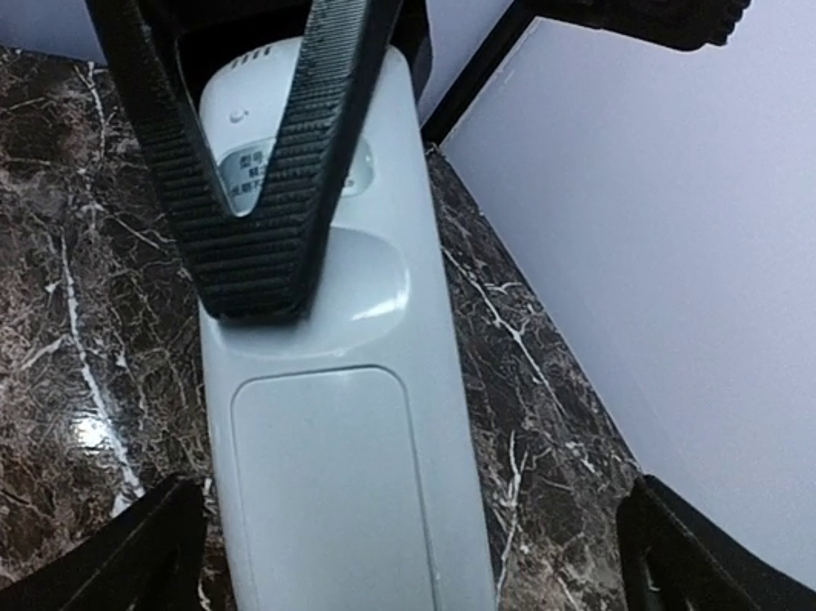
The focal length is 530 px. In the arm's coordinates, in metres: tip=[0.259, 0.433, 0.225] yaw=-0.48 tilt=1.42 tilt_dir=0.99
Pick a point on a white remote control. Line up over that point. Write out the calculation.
White remote control: pixel (340, 412)
Spot straight below the gripper: (414, 511)
Gap right in the image ≈ -0.028 m
Gap up in the image ≈ -0.001 m
Image right, in the arm's axes = (cos(yaw), sin(yaw)) = (cos(-0.48), sin(-0.48)) = (0.887, -0.462)
Image up, in the arm's axes = (-sin(yaw), cos(yaw)) = (0.462, 0.887)
Move = gap right × image right + gap up × image up = -0.028 × (0.887, -0.462) + (-0.001) × (0.462, 0.887) = (-0.025, 0.012) m
Goal = tip + move = (0.259, 0.433) + (-0.025, 0.012) = (0.234, 0.445) m
Length of the move = √((-0.025)² + 0.012²) = 0.028 m
Already lined up (within 0.02 m)? 0.028 ≥ 0.02, so no
